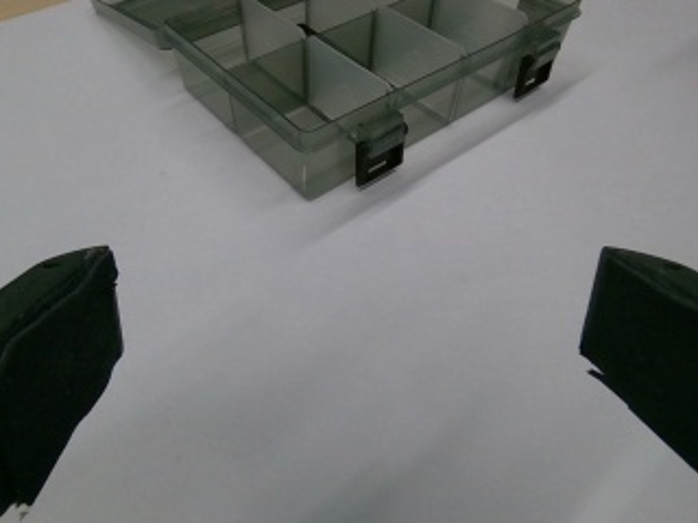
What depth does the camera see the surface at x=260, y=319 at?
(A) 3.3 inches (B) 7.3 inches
B
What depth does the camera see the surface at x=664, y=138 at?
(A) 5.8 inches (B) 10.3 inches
B
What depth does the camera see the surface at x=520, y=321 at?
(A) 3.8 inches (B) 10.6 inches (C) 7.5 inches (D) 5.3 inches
C
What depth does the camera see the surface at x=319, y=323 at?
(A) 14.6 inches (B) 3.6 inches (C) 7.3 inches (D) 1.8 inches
C
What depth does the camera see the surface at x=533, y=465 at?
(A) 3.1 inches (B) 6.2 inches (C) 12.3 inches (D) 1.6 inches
B
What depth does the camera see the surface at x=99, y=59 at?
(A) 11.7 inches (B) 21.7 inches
A
